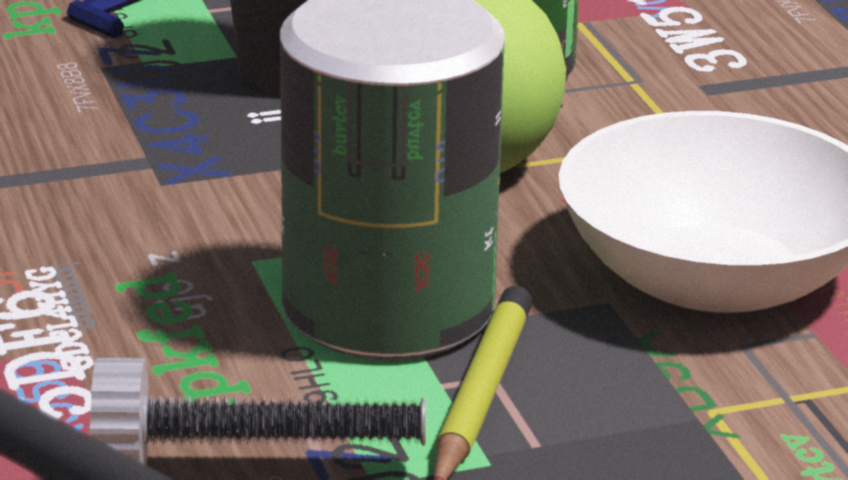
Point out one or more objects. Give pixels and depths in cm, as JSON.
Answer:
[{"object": "bowl", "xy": [712, 207], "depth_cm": 96.6}, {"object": "marker", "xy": [481, 380], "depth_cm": 85.2}]

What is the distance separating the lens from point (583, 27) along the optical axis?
44.27 inches

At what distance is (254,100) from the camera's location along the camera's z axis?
1.056m

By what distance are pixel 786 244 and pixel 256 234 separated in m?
0.194

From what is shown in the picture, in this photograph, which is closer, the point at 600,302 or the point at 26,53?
the point at 600,302

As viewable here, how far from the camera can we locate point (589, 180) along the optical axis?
945 millimetres

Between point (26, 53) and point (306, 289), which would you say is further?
point (26, 53)

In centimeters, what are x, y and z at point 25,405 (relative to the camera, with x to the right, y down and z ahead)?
(-5.7, 2.4, 37.6)

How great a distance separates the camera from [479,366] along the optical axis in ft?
2.820

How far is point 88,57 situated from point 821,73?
1.003 ft

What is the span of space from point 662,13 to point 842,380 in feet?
0.990

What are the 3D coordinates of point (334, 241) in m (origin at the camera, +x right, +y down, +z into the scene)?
(-0.030, 0.001, 0.861)

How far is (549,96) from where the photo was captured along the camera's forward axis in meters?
0.971

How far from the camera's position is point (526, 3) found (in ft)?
3.205

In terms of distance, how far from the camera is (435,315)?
34.41 inches

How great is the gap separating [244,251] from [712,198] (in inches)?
6.86

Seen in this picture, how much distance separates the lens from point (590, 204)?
940 millimetres
